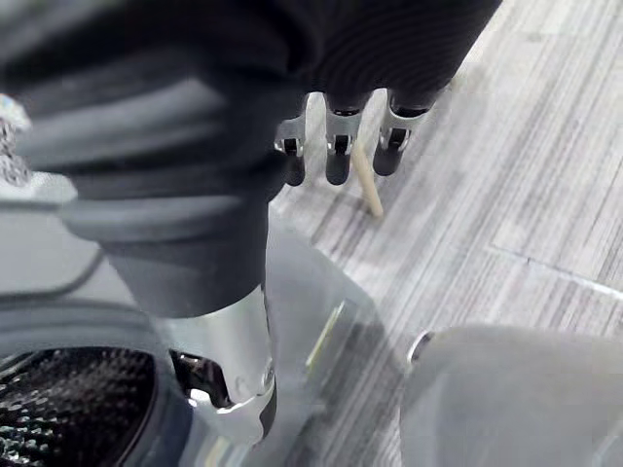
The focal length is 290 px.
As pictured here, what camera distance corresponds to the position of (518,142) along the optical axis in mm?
575

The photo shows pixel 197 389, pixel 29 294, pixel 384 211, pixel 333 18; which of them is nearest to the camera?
pixel 333 18

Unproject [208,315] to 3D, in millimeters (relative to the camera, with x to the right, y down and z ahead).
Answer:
(-19, 15, 61)

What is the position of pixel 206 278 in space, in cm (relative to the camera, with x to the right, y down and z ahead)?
(-1.8, 0.6, 5.4)

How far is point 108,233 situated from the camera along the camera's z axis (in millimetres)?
45

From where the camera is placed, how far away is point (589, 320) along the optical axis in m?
0.437

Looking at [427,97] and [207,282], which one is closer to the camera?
[207,282]

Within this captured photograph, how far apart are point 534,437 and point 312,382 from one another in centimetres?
41.6

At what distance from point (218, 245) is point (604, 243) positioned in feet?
2.103

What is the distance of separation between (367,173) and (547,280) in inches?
13.34

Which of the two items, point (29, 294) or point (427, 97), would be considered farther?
point (29, 294)

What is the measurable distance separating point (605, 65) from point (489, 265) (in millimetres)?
466

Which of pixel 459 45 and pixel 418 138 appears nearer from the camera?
pixel 459 45

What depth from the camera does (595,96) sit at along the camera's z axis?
1.788 ft

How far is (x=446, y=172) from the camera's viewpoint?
0.613 metres

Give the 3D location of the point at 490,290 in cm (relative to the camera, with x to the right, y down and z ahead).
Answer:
(31.9, 8.0, 50.4)

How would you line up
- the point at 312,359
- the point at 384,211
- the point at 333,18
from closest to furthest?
the point at 333,18, the point at 312,359, the point at 384,211

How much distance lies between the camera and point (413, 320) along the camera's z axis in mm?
536

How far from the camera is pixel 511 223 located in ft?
1.731

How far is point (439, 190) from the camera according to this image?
606 millimetres

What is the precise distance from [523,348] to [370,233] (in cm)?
47.8

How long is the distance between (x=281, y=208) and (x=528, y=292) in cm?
53.7

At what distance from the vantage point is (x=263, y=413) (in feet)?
0.306
